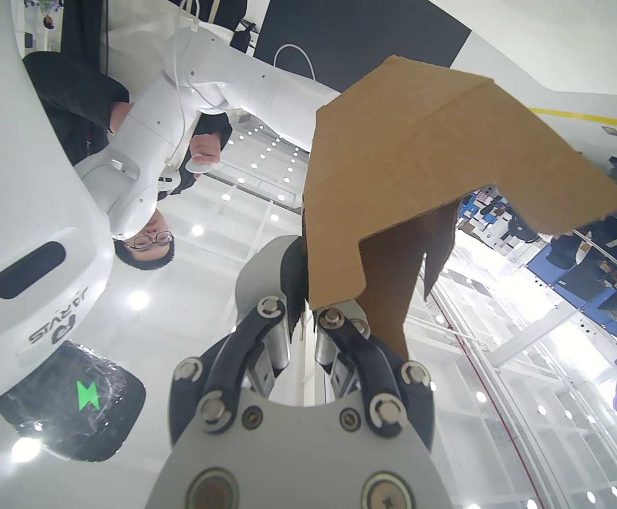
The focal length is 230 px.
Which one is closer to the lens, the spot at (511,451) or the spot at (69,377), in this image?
spot at (69,377)
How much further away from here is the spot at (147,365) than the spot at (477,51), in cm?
275.0
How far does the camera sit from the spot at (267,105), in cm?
37.9
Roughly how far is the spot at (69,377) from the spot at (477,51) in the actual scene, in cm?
284.1
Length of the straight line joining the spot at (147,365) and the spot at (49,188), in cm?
549.7
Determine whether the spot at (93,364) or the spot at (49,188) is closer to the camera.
spot at (49,188)
